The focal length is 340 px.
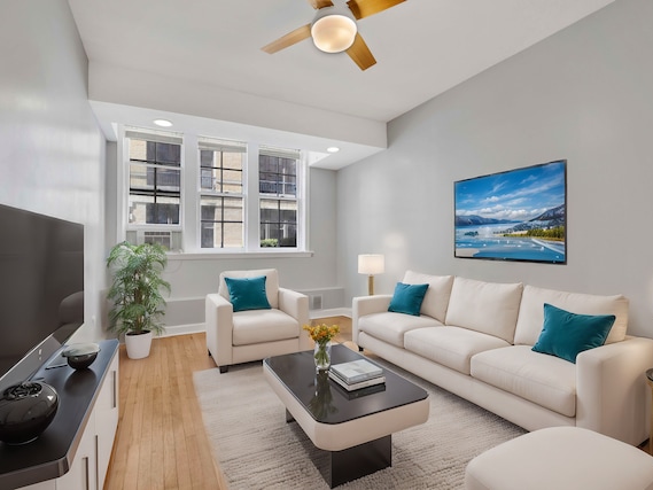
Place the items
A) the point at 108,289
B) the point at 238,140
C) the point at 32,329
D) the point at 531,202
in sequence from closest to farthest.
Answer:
the point at 32,329 → the point at 531,202 → the point at 108,289 → the point at 238,140

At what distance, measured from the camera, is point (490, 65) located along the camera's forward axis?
10.9 ft

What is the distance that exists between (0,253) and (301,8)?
2.44 m

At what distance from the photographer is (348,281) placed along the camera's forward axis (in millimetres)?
5619

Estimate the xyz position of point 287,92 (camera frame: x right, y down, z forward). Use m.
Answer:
(-0.45, -1.72, 3.76)

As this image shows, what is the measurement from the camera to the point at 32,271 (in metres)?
1.33

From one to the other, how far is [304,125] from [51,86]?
2.60 meters

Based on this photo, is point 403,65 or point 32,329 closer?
point 32,329

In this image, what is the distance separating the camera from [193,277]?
455 cm

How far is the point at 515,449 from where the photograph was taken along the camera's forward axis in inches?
55.0

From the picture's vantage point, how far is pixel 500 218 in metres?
3.29

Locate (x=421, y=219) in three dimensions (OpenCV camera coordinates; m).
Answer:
(1.17, -0.31, 4.19)

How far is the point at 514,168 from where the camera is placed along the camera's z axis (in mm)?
3168

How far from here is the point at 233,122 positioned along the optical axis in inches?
144

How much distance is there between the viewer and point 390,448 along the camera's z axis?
1861 mm

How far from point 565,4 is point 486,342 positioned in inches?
101

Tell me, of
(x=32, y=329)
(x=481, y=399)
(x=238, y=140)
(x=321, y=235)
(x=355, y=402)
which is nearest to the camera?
(x=32, y=329)

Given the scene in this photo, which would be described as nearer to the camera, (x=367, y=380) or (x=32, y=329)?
(x=32, y=329)

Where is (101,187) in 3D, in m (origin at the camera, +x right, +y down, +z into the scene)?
(-2.55, -0.65, 3.68)

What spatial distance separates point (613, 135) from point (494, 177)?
94 cm

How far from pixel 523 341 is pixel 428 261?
5.13 feet

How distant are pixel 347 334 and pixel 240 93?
3288 millimetres

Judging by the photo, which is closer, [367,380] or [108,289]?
[367,380]
